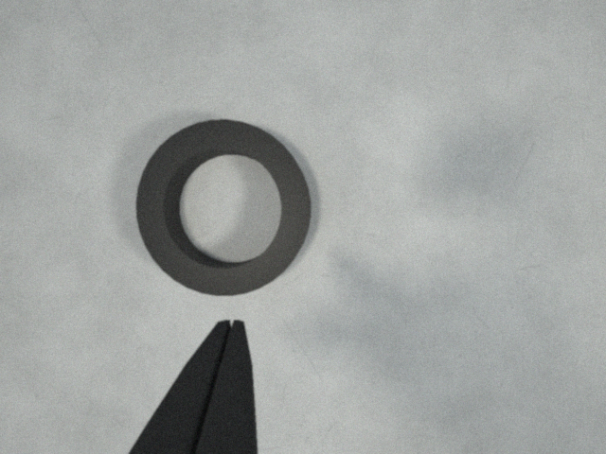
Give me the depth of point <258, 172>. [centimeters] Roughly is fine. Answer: roughly 22 cm
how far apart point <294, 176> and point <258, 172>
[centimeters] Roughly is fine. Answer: roughly 4 cm
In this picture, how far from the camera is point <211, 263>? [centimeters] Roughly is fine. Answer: roughly 22 cm
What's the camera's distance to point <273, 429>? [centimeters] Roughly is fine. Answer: roughly 23 cm
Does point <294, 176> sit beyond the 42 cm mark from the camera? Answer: nope
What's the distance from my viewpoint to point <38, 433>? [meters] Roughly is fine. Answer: roughly 0.25 m
